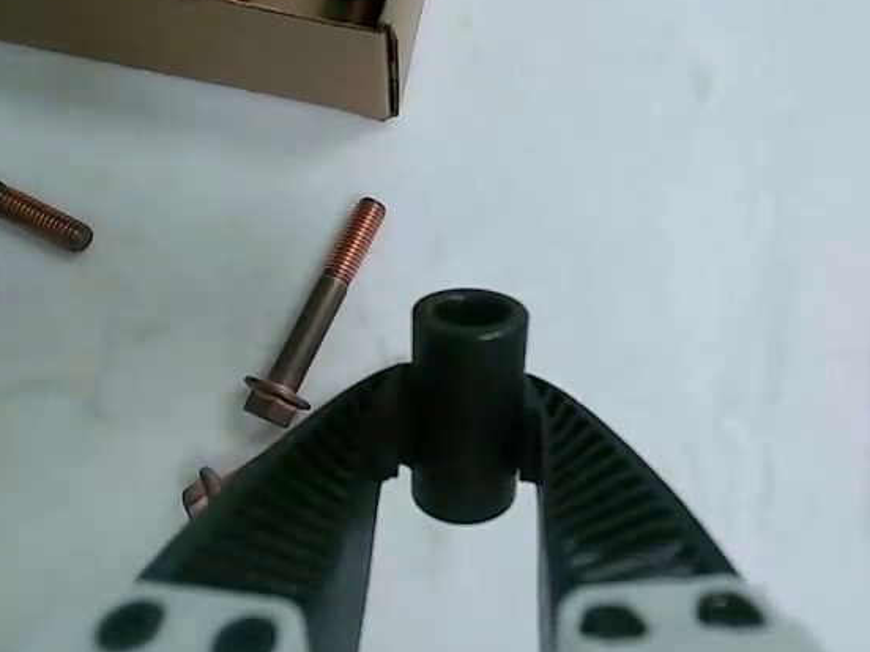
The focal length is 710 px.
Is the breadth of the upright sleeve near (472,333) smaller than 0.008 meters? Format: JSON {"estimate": false}
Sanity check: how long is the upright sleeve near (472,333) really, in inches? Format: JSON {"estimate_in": 1.7}
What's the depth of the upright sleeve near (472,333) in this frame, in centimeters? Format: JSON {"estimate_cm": 11.9}
